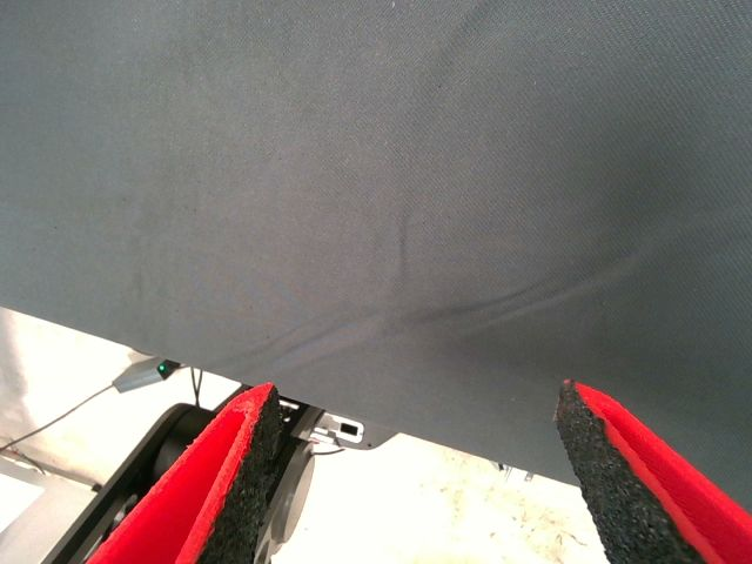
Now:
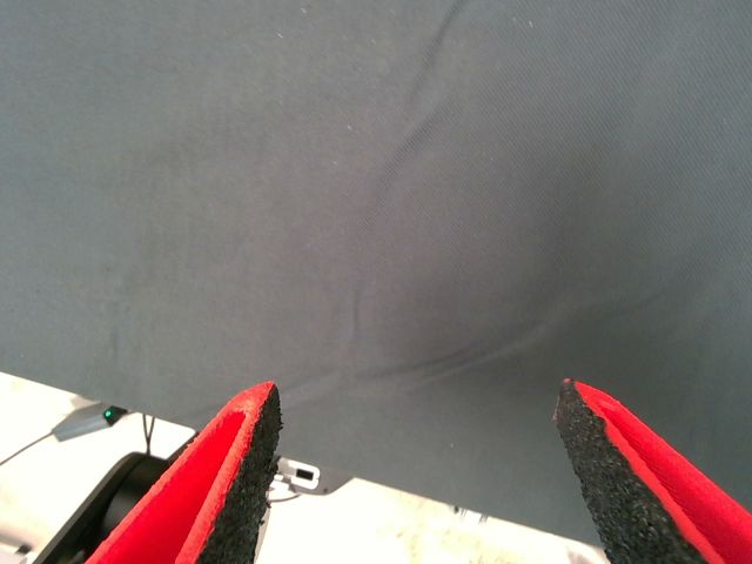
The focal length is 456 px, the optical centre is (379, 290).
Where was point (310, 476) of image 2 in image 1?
[354, 431]
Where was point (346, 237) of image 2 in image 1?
[390, 150]
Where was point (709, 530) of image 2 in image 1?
on the gripper
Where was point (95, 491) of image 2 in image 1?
[145, 439]
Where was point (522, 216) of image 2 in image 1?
[615, 113]
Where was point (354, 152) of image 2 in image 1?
[399, 37]
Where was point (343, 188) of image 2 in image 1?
[387, 87]
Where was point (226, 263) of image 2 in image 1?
[252, 188]
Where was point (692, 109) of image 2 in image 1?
out of view
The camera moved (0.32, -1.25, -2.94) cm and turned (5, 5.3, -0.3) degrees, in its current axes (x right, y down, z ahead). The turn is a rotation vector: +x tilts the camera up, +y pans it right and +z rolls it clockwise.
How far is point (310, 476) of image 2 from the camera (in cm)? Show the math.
In image 1: (354, 431)
Lens distortion: small
With the camera's turn undone = (354, 431) rotated by (-5, -5.3, 0.3) degrees = (309, 477)
Disparity in x = 309 − 310 = -1 px, too small to triangulate
Depth ≈ 96.2 cm
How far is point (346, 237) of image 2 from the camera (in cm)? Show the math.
In image 1: (390, 150)
Lens distortion: small
With the camera's turn undone = (390, 150) rotated by (-5, -5.3, 0.3) degrees = (349, 192)
Disparity in y = 192 − 237 = -45 px
Pixels from centre = 192 − 290 = -98 px
Depth = (focal length × move down − pixels from centre × move ahead) ÷ disparity = (456 × (-1.25) − (-98) × (-2.94)) ÷ (-45) = (-570 − 288.12) ÷ (-45) = -858.12 ÷ (-45) = 19.1 cm
